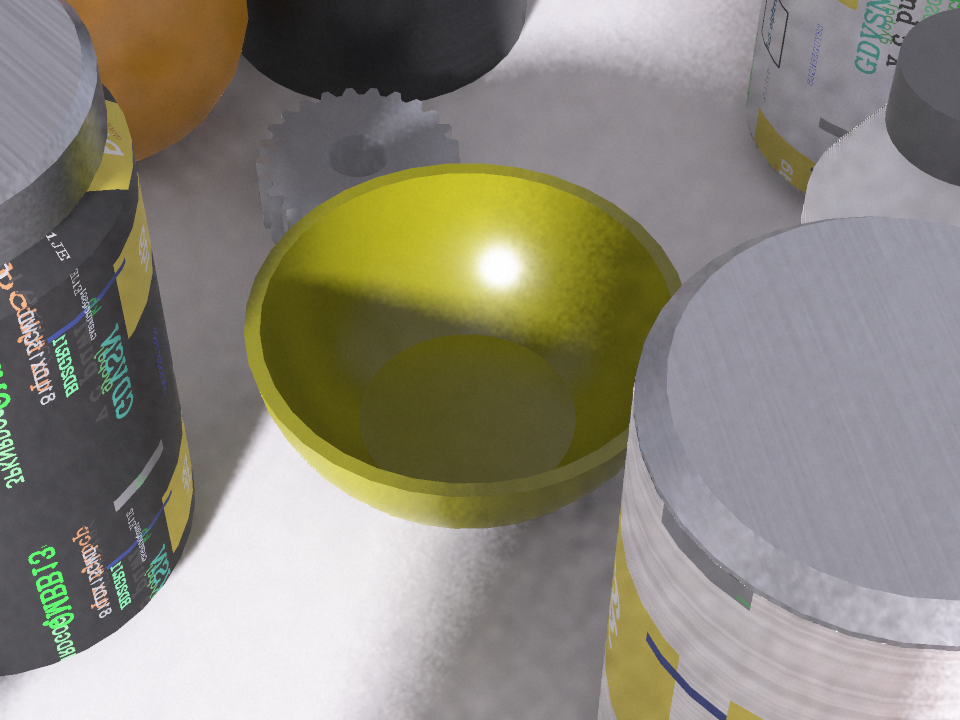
Prompt: How far away does the bowl near 458,341 sit from the point where this was shot, in metres?
Response: 0.393

Prompt: Which of the two, the spot at 717,64 or the spot at 716,647, is further from the camera?
Response: spot at 717,64

Prompt: Of the spot at 876,705 and the spot at 194,206, which is a longer way from the camera?
Response: spot at 194,206

Prompt: What is the depth value of the spot at 348,435, in metres?
Response: 0.374

Prompt: Please report the distance between the lens and the spot at 243,124. In metres, please.
Response: 0.443

Prompt: Guess how far the spot at 447,292 is from the lens. In metres, please.
Response: 0.394

Prompt: Could you work out the distance between the spot at 716,647 and the bowl near 458,341, in metres?
Response: 0.156

